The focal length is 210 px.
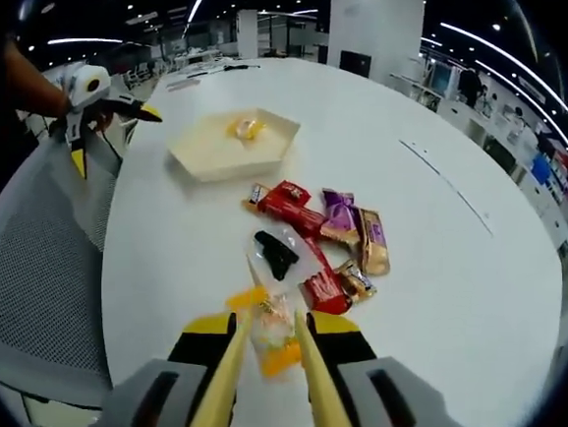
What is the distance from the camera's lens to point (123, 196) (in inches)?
9.84

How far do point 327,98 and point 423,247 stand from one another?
1.729 feet

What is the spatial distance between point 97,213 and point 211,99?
46.5 centimetres

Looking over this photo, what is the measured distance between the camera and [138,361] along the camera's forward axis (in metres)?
0.114

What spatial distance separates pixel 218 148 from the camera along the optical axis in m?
0.326

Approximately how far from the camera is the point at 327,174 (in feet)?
0.965

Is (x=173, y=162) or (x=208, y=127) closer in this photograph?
(x=173, y=162)

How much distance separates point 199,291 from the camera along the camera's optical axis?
0.559 feet

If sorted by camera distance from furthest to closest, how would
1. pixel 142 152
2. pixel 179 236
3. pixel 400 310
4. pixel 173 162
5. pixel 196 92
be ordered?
pixel 196 92 → pixel 142 152 → pixel 173 162 → pixel 179 236 → pixel 400 310

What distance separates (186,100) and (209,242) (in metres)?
0.578

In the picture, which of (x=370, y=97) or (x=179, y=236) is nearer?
(x=179, y=236)

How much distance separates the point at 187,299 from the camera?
0.163 metres

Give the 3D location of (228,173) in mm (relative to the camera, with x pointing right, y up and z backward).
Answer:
(-70, 51, -252)

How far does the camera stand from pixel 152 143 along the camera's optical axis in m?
0.358

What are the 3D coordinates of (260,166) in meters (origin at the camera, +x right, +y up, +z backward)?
(-0.029, 0.059, -0.255)

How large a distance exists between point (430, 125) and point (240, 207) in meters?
0.723

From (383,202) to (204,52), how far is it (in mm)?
5766

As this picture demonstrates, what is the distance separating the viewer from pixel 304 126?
40.2 centimetres

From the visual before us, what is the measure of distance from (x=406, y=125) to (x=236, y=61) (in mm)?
1380

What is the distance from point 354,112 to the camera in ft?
1.624

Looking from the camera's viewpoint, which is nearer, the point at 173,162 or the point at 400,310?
the point at 400,310

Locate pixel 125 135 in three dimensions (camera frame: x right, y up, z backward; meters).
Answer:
(-1.042, 0.541, -1.007)

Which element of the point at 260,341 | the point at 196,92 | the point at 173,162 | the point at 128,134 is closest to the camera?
the point at 260,341
